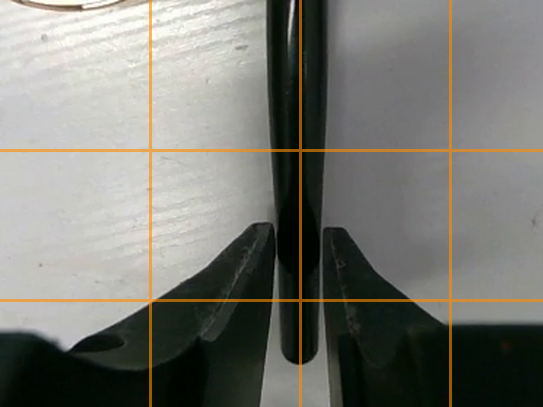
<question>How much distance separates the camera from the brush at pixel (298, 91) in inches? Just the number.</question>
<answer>5.3</answer>
